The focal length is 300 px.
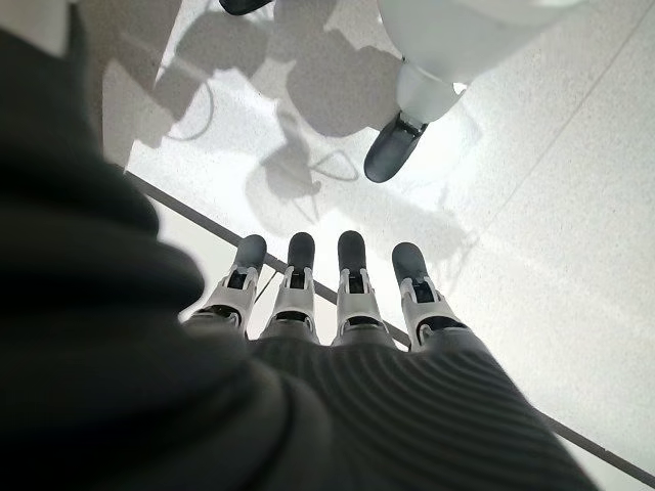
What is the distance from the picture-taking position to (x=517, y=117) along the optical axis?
50.8 cm

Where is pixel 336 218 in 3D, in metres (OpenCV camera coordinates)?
(0.069, -0.058, 0.594)

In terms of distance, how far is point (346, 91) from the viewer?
53.5 cm

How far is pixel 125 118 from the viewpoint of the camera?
0.608m

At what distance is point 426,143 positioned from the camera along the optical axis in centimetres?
53.7

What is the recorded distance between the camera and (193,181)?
61.5 centimetres

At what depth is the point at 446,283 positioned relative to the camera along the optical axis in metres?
0.588

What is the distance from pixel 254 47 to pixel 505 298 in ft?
2.132

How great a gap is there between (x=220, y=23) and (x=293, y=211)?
355 millimetres

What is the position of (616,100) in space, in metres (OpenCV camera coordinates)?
(0.510, -0.238, 0.477)

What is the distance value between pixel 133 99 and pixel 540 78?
0.725 metres

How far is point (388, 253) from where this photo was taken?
1.951 feet

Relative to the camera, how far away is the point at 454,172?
539mm

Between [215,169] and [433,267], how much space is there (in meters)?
0.467

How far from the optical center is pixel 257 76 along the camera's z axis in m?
0.550

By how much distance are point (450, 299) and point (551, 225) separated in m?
0.212

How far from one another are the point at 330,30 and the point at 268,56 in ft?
0.371

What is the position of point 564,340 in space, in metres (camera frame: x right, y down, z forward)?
(0.500, 0.175, 0.574)
